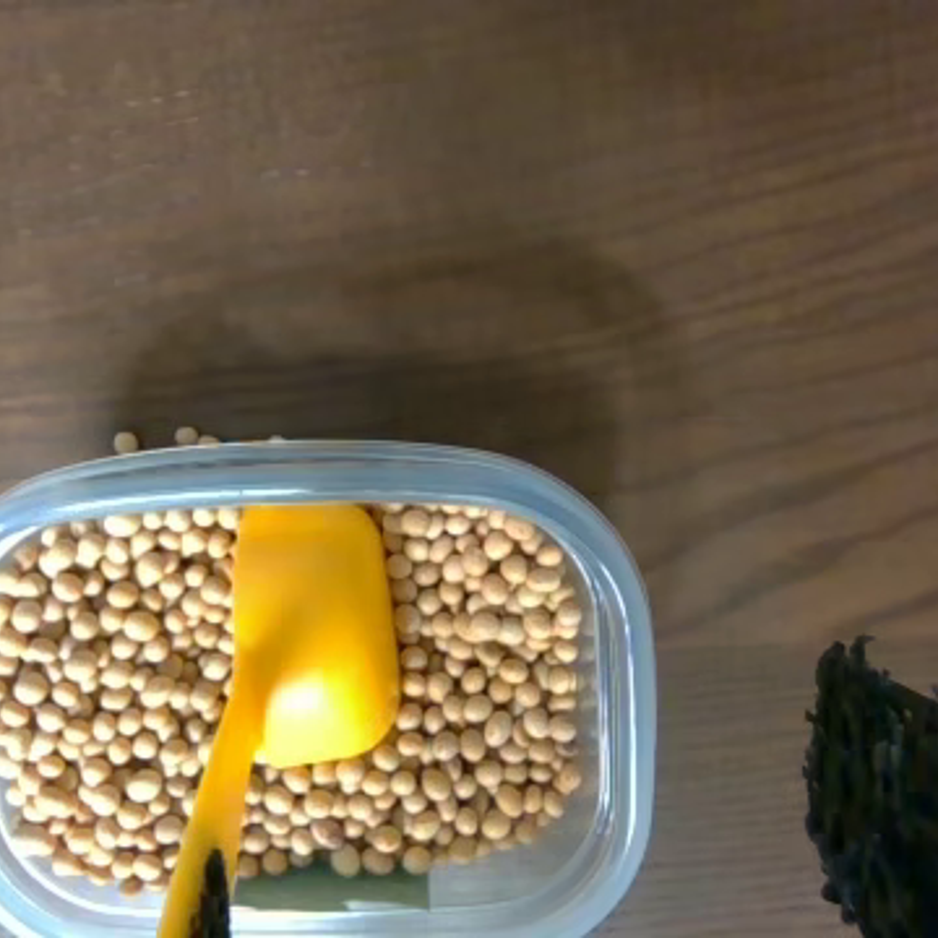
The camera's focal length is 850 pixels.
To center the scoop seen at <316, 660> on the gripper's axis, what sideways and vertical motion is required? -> 0.9 centimetres left / 4.1 centimetres down
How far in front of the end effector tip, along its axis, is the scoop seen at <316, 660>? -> 7.5 centimetres
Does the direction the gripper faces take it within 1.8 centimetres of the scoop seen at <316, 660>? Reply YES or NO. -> NO
